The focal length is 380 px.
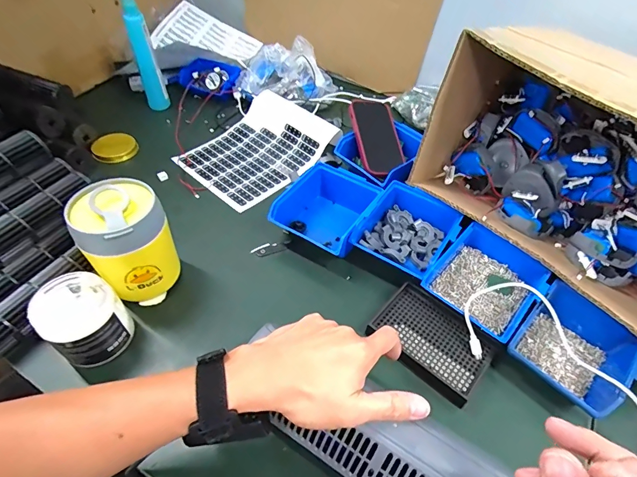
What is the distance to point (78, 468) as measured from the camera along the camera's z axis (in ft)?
0.870

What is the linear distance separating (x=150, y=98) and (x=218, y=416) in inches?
28.79

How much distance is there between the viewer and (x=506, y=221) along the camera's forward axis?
527 millimetres

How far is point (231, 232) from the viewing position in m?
0.584

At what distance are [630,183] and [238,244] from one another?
553 mm

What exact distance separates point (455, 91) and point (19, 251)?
587 millimetres

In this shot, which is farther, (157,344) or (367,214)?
(367,214)

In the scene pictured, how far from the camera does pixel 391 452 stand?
31.3cm

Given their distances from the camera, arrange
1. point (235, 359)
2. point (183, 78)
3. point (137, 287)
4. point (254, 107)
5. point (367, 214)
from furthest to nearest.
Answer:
point (183, 78), point (254, 107), point (367, 214), point (137, 287), point (235, 359)

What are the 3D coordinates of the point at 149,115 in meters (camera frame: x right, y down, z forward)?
(-0.339, -0.248, 0.788)

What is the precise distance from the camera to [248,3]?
93.6 centimetres

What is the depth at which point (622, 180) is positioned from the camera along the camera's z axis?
1.649ft

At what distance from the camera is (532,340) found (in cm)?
45.1

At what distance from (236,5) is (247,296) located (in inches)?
44.57

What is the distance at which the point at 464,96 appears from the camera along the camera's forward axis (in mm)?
534

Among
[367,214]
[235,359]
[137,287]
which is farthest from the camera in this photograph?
[367,214]

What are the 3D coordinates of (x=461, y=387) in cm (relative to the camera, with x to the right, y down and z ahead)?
(16.1, 16.6, 41.6)

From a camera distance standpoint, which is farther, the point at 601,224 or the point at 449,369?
the point at 601,224

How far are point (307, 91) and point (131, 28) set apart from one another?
0.342 meters

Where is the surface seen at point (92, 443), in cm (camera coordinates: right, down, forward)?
(-15.1, 13.9, 26.5)

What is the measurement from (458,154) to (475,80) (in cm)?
11.2

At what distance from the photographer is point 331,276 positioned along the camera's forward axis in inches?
20.98

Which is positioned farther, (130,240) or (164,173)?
(164,173)
